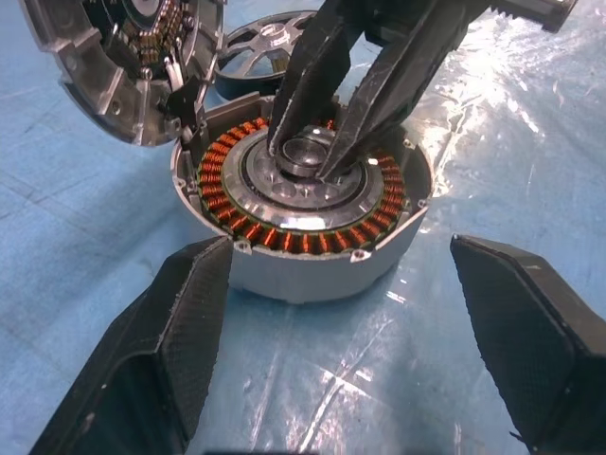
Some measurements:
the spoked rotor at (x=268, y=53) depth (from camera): 0.219 meters
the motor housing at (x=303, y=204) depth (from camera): 0.119 meters
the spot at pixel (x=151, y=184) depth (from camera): 0.167 meters
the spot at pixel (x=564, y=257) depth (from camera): 0.158 meters
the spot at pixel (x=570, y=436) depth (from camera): 0.061 meters
